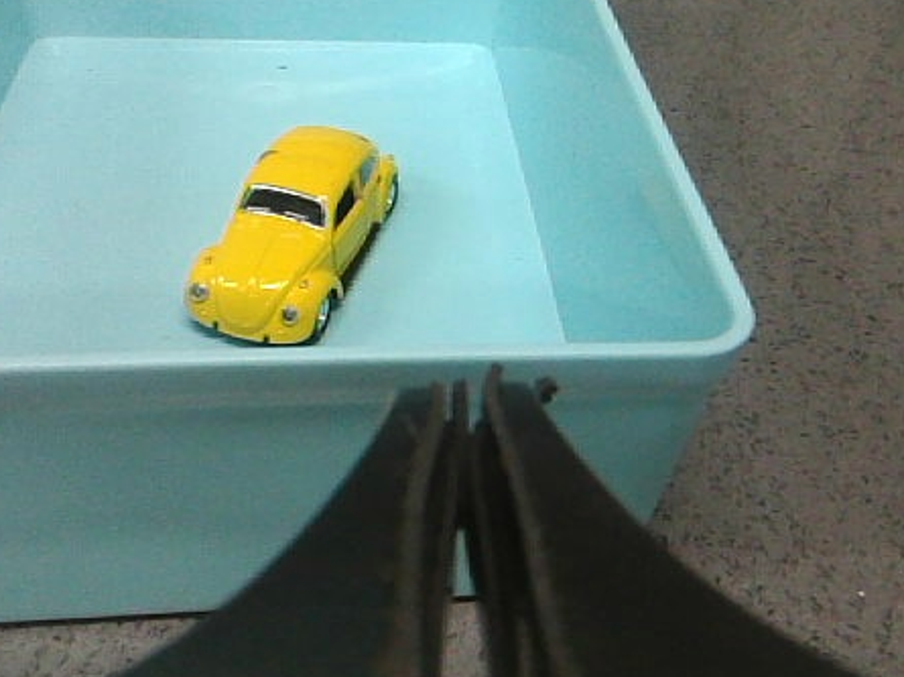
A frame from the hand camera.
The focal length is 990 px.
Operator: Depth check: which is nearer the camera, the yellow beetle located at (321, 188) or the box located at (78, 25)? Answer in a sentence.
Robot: The yellow beetle is nearer the lens.
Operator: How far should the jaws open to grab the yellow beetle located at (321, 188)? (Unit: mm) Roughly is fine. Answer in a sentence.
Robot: That'd be about 43 millimetres.
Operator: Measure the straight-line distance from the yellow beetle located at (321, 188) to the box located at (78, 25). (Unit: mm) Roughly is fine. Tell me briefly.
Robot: Somewhere around 207 millimetres.
